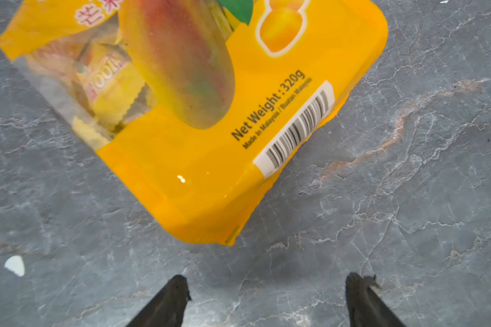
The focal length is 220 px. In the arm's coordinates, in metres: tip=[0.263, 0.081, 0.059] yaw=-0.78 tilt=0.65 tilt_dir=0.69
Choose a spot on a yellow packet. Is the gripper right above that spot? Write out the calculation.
Yellow packet: at (246, 92)
Going straight down, the gripper lands at: (256, 259)
Error right in the picture ≈ -0.007 m
Error up in the picture ≈ 0.078 m
Picture right, in the arm's axes = (cos(yaw), sin(yaw)) = (cos(-0.78), sin(-0.78)) = (0.711, -0.703)
Picture up, in the arm's axes = (-sin(yaw), cos(yaw)) = (0.703, 0.711)
Move = error right × picture right + error up × picture up = -0.007 × (0.711, -0.703) + 0.078 × (0.703, 0.711) = (0.050, 0.060) m
Goal = tip + move = (0.263, 0.081) + (0.050, 0.060) = (0.313, 0.141) m
Length of the move = √(0.050² + 0.060²) = 0.078 m
Lined up (within 0.02 m)? 0.078 ≥ 0.02, so no
